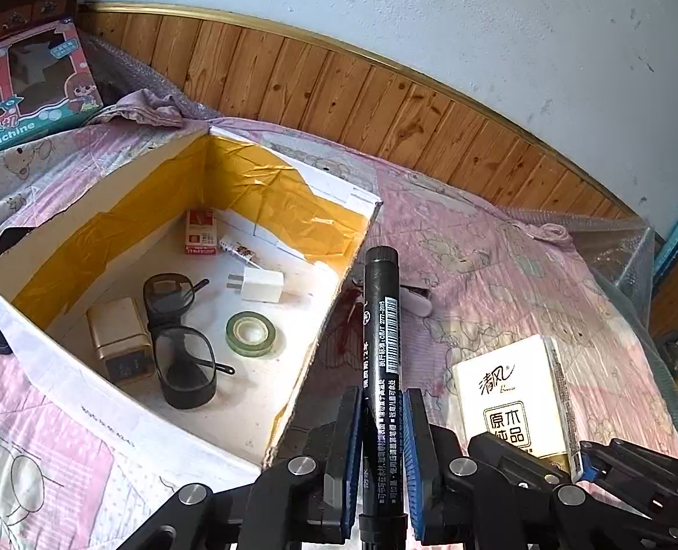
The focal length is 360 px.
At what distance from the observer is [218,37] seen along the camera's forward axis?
0.57 m

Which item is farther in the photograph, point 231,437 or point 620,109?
point 620,109

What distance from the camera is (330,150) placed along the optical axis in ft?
2.37

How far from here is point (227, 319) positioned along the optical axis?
0.34 meters

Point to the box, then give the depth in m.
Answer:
(149,416), 0.139 m

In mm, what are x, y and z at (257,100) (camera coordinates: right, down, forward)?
(-179, -368, 675)

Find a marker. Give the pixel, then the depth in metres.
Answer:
(381,353), 0.121 metres

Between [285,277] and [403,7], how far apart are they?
1.889ft

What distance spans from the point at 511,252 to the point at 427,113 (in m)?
0.36

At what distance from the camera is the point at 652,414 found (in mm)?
470

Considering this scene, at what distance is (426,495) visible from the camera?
0.07 meters

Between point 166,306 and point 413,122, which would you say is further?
point 413,122

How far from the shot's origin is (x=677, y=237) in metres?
0.79

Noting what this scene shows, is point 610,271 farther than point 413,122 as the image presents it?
Yes

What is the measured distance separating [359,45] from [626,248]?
981mm

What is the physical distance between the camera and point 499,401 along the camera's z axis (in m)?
0.15

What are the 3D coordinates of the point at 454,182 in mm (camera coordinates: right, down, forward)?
(273, -227, 805)

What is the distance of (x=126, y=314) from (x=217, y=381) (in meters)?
0.10

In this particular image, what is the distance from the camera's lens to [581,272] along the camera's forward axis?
774mm
